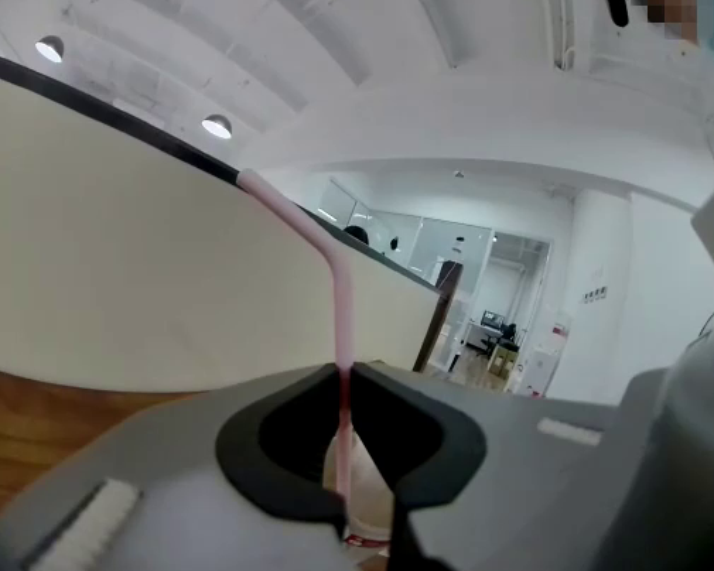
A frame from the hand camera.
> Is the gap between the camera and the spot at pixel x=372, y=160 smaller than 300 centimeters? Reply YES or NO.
YES
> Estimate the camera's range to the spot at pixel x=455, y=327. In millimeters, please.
3246 millimeters
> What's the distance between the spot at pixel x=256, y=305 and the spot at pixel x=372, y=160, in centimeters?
241.7 centimeters
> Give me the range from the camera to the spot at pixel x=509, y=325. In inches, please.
180.2 inches
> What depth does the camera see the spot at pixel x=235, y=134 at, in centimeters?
384.7 centimeters
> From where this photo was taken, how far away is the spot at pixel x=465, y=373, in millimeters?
3289 millimeters
